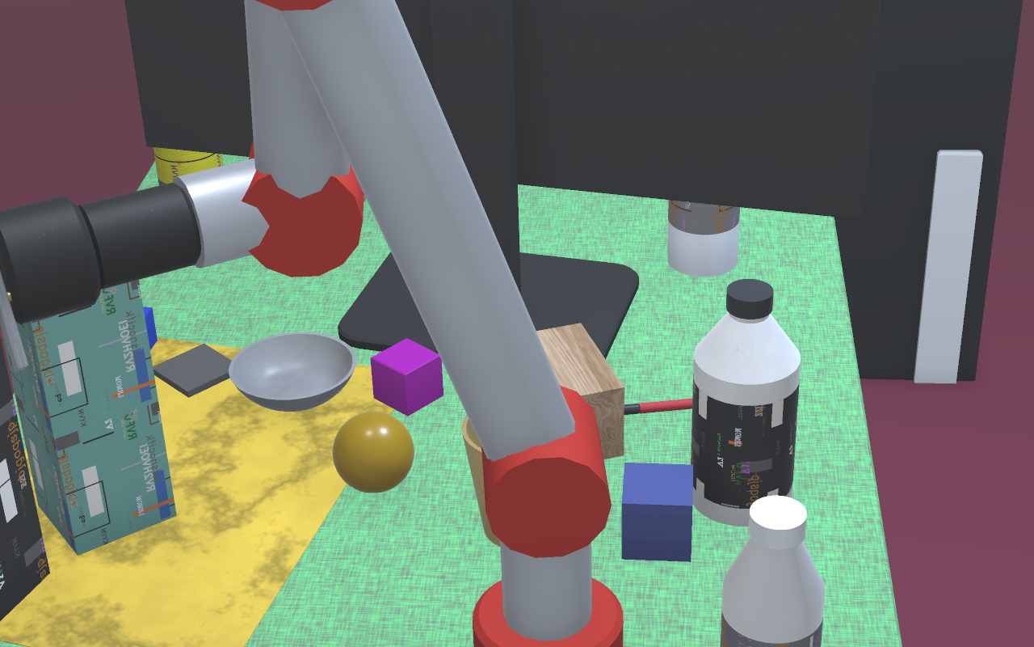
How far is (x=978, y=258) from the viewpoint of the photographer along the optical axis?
2616 millimetres

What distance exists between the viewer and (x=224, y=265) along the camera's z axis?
1.51 meters

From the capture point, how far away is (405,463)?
1.19m

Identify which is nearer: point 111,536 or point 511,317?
point 511,317

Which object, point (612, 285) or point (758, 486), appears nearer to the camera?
point (758, 486)

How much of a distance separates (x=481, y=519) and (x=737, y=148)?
13.40 inches

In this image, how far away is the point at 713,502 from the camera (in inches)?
46.01

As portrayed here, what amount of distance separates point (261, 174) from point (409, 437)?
0.30m

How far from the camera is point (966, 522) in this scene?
242.1 centimetres

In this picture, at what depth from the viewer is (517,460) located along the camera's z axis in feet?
3.11

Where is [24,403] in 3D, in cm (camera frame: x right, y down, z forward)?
(-32.6, 5.3, 114.9)

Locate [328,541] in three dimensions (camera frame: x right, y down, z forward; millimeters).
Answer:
(-127, 147, 1169)

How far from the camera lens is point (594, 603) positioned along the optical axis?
1052 mm

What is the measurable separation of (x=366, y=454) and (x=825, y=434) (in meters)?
0.34

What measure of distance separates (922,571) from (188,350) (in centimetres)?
129.0

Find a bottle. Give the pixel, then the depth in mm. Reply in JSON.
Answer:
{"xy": [743, 408], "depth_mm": 1121}

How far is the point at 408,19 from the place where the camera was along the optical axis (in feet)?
4.30

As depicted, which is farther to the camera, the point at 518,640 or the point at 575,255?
the point at 575,255

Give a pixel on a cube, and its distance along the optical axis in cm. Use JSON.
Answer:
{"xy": [657, 512], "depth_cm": 112.1}
